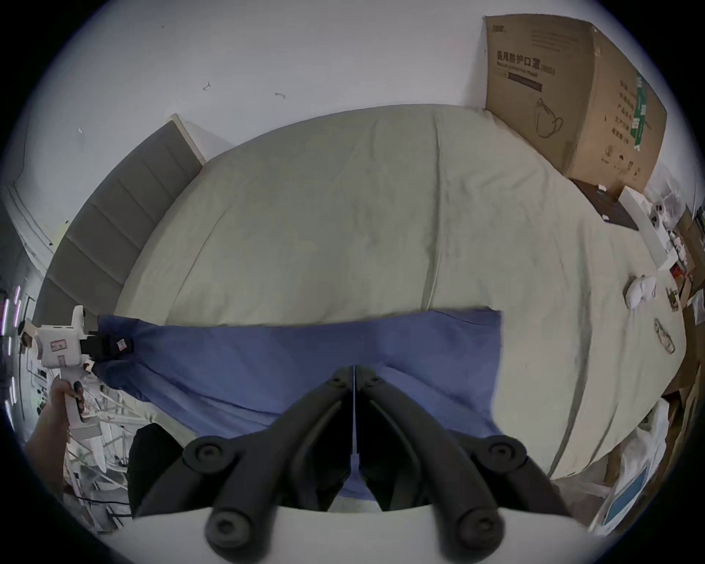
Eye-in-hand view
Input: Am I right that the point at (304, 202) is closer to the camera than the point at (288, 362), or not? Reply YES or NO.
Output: NO
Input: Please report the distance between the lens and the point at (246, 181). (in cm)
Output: 51.6 cm
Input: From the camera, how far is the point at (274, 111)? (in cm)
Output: 71.4 cm
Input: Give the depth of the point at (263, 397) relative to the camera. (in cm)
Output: 21.2 cm
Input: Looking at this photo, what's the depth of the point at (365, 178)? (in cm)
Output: 38.7 cm
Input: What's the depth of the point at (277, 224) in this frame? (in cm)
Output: 36.7 cm
